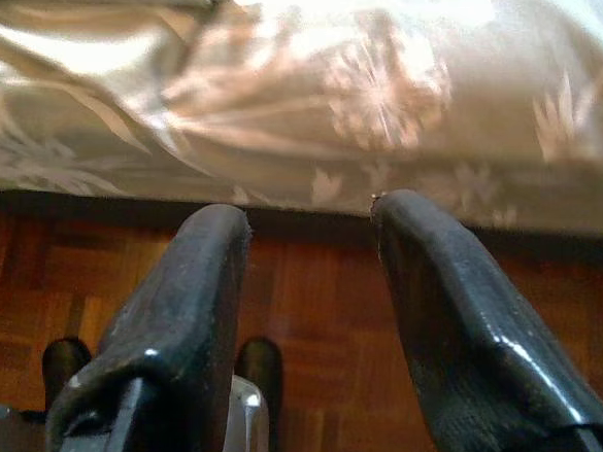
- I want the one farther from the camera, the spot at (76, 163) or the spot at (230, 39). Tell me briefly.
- The spot at (76, 163).
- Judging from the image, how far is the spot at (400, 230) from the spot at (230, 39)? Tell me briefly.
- About 27 centimeters.
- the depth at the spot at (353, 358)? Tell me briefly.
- The spot at (353, 358) sits about 67 centimeters away.
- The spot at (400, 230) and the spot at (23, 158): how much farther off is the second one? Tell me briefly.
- The spot at (23, 158) is 30 centimeters farther back.
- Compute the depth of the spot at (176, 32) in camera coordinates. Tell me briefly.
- Maybe 30 centimeters.
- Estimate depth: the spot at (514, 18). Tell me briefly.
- Somewhere near 29 centimeters.
